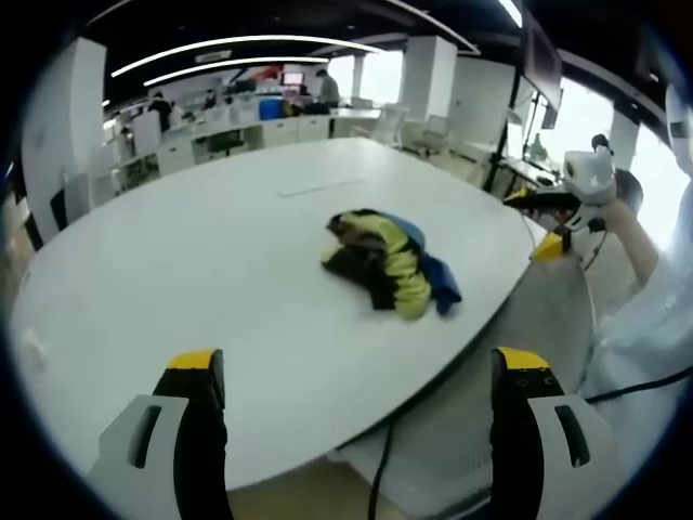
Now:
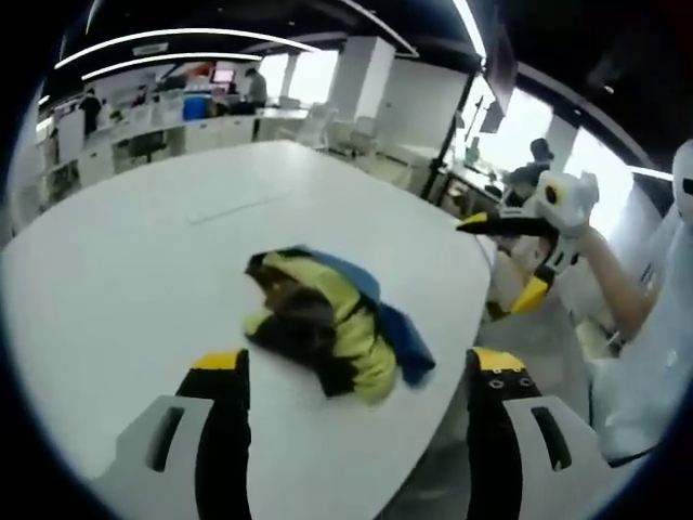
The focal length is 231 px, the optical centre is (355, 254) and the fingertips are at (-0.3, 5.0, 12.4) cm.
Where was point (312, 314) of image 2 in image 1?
[372, 244]
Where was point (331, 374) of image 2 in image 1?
[380, 293]
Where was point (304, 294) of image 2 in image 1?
[368, 234]
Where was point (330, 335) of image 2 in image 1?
[381, 254]
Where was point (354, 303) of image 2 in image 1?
[403, 244]
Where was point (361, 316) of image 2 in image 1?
[407, 254]
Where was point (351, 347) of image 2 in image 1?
[397, 270]
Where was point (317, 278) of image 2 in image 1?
[378, 226]
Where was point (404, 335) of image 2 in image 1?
[440, 275]
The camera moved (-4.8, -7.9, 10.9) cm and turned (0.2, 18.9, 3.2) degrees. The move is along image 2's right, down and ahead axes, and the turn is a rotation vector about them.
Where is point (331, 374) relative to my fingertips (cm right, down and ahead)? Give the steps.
Match in image 1: (380, 293)
Lens distortion: too large to triangulate
Depth by eye ≈ 22.9 cm
Right of the camera ≈ -2.6 cm
Down from the camera ≈ 13.2 cm
Offset = (right, down, depth) - fingertips = (-2.6, 13.2, 22.9) - (-0.3, 5.0, 12.4) = (-2.3, 8.2, 10.5) cm
Between the fingers? no
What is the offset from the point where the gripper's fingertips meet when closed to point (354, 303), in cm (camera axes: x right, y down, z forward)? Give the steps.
Match in image 1: (403, 244)
Lens distortion: small
With the camera's turn undone = (403, 244) rotated by (-0.2, -18.9, -3.2) degrees = (325, 244)
Disparity in y = 244 - 303 = -59 px
Pixels from centre = 244 - 254 = -10 px
Depth = (focal length × move down - pixels from centre × move ahead) / disparity = (231 × (-7.9) - (-10) × 10.9) / (-59) = (-1824.9 - (-109)) / (-59) = -1715.9 / (-59) = 29.1 cm
Right of the camera ≈ -0.1 cm
Down from the camera ≈ 6.3 cm
Offset = (right, down, depth) - fingertips = (-0.1, 6.3, 29.1) - (-0.3, 5.0, 12.4) = (0.2, 1.3, 16.7) cm
Between the fingers? no
